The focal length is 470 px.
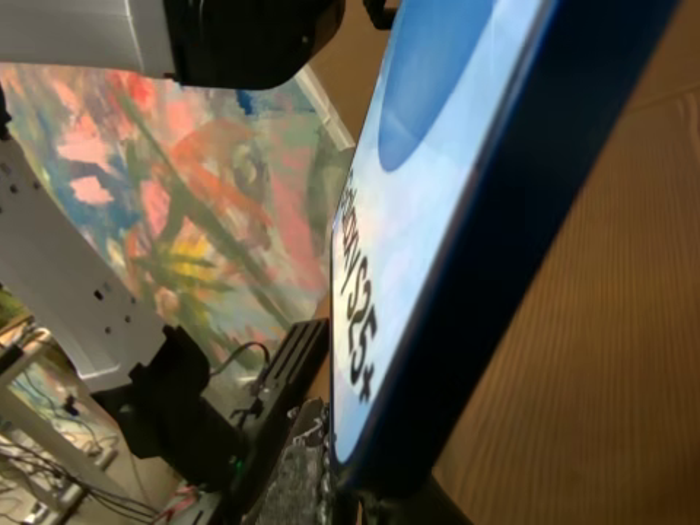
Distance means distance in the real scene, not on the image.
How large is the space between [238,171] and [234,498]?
29.17 inches

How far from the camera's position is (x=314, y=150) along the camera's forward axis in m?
0.90

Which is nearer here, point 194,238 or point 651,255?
point 651,255

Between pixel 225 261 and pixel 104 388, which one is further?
pixel 225 261

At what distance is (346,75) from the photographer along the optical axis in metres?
0.77

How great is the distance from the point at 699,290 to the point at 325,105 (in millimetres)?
624

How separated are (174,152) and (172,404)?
2.694ft

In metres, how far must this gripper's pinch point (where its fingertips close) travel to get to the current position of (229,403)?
0.44

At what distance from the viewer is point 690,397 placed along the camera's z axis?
0.30 meters

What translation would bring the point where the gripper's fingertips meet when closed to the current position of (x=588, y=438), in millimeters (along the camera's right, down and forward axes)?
(161, 82, 222)

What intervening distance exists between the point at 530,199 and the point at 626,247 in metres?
0.46

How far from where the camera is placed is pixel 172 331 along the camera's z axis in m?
0.39

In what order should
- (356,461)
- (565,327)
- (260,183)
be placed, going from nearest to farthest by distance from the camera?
1. (356,461)
2. (565,327)
3. (260,183)

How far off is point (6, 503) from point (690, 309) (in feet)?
9.58

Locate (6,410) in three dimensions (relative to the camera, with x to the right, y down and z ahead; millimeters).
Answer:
(-989, 426, 1319)

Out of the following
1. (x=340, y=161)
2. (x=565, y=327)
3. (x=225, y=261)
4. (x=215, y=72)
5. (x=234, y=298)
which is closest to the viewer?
(x=215, y=72)

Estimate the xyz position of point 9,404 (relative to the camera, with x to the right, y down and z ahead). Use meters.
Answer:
(-0.988, 0.412, 1.328)

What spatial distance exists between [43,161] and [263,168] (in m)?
0.77

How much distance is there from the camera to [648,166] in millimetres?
518

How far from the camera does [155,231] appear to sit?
1283 mm

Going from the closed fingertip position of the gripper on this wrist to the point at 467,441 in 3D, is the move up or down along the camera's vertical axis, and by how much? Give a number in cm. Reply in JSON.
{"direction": "down", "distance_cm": 10.1}

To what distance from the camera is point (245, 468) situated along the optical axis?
433mm

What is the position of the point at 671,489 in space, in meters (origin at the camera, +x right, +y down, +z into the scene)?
(0.180, 0.127, 0.269)

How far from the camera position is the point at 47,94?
1.12 meters

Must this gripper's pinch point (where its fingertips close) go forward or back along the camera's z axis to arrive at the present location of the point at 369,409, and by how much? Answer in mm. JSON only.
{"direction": "back", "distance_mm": 37}

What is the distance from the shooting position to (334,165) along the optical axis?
0.90 metres

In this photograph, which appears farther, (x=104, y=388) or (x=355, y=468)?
(x=104, y=388)
